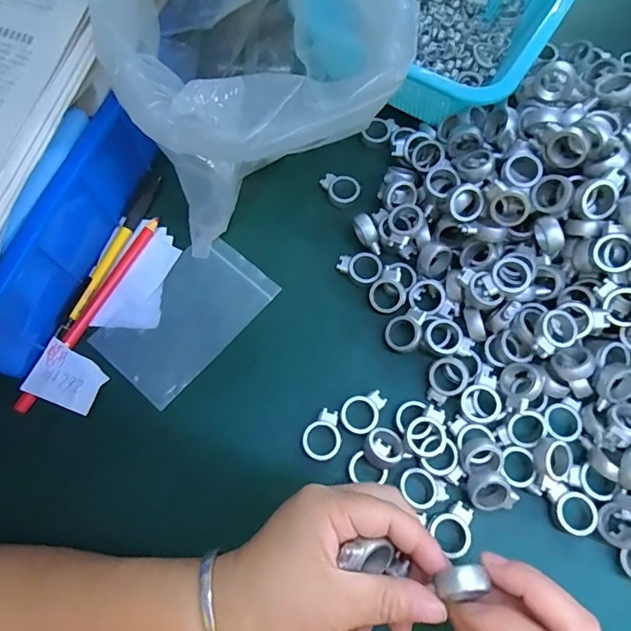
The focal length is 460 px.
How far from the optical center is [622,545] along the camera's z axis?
28.4cm

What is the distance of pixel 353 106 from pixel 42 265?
24.3 cm

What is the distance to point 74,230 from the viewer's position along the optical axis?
13.47 inches

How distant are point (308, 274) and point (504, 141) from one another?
17.1 centimetres

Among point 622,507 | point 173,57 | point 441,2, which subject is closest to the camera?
point 622,507

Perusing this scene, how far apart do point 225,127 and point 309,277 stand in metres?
0.145

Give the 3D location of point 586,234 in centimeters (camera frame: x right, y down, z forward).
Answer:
(18.6, -5.6, 31.9)

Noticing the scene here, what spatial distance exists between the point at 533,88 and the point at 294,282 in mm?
221

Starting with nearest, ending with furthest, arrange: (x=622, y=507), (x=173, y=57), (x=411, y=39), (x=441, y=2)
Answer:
(x=411, y=39) < (x=622, y=507) < (x=173, y=57) < (x=441, y=2)

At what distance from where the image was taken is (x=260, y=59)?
0.381m

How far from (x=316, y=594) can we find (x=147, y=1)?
34.0 centimetres

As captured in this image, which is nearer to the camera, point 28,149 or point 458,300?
point 28,149

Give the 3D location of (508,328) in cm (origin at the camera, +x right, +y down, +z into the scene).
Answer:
(13.5, 0.9, 32.4)

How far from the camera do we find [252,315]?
34.9 cm

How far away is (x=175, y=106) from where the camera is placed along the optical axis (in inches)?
8.79

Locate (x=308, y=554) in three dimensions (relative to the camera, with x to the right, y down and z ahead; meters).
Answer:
(-0.003, 0.113, 0.219)

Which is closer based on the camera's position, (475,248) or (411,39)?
(411,39)

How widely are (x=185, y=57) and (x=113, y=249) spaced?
154 mm

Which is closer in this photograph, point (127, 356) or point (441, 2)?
point (127, 356)

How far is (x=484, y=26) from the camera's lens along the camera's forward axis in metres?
0.430

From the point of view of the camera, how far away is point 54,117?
265mm

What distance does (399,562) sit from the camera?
0.244m

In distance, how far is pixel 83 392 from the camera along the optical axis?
320 mm
